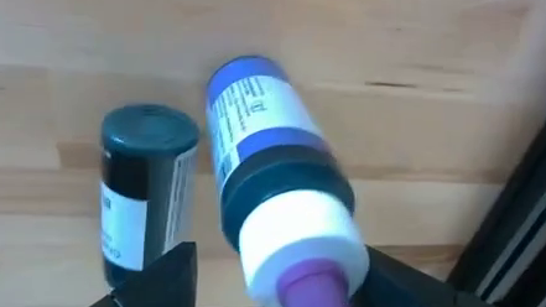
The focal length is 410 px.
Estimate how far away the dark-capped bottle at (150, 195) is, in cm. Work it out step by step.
Real size ≈ 3.2 cm
Endpoints: (100, 195), (191, 195)
Size in the image = 191 - 100 = 91 px
Distance from the camera = focal length × real size / size in the image = 410 × 3.2 / 91 = 14.4 cm
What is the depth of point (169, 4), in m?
0.137
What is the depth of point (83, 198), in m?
0.181
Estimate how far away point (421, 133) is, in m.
0.183
